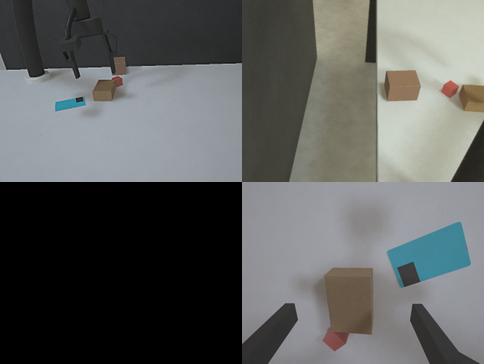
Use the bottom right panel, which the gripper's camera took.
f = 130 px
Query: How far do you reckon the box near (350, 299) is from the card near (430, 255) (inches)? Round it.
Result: about 4 in
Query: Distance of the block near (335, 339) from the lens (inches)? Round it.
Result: about 8 in
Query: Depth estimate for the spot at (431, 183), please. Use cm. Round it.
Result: about 14 cm
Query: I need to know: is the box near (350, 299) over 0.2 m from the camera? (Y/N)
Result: N
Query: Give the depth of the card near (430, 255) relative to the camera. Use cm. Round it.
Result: about 16 cm
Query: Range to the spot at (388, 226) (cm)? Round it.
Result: about 16 cm
